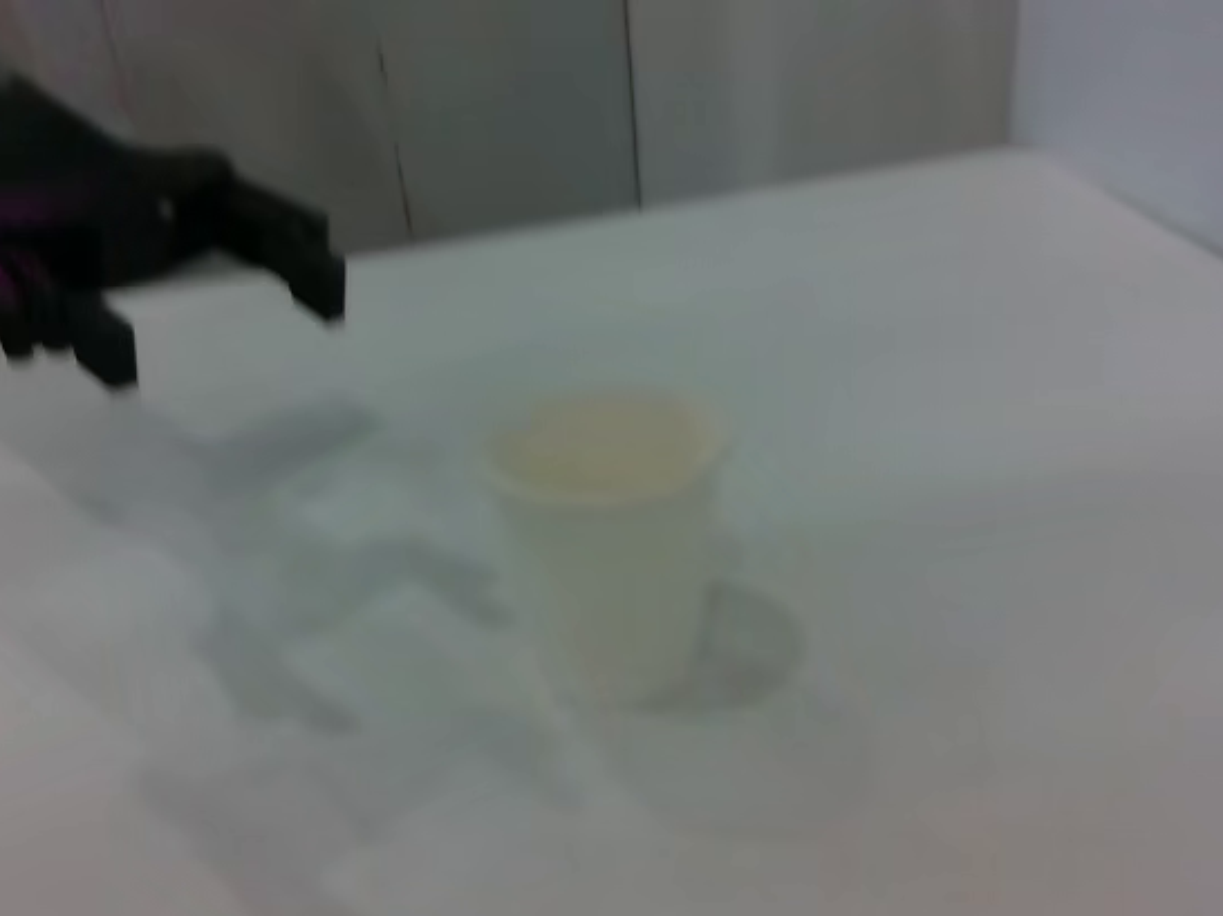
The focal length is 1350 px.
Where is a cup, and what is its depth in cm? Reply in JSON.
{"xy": [610, 545], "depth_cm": 39.0}
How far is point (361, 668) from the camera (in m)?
0.459
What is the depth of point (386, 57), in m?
1.764
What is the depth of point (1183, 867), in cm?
35.9
